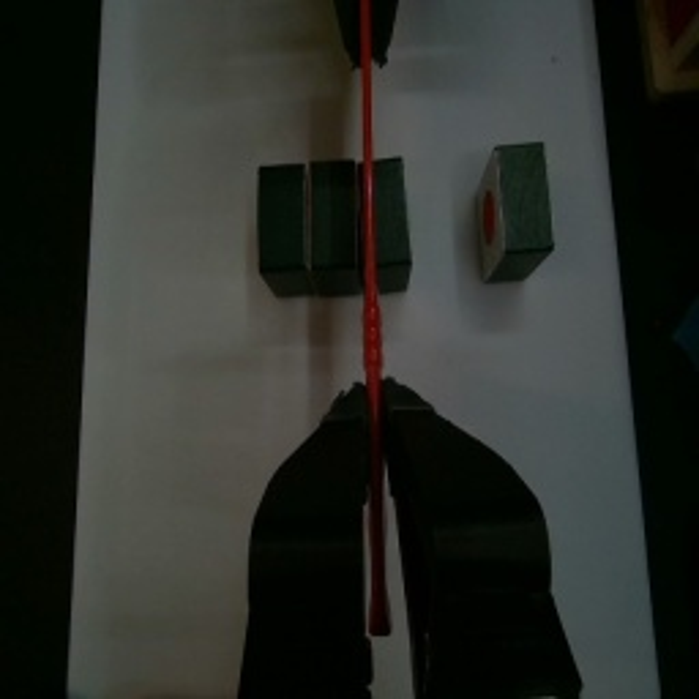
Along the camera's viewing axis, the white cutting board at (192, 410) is 21.1 cm out.
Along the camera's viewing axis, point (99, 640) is 20.2 cm out.
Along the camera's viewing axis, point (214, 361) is 21.3 cm out.
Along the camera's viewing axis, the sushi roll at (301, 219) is 18.0 cm out.
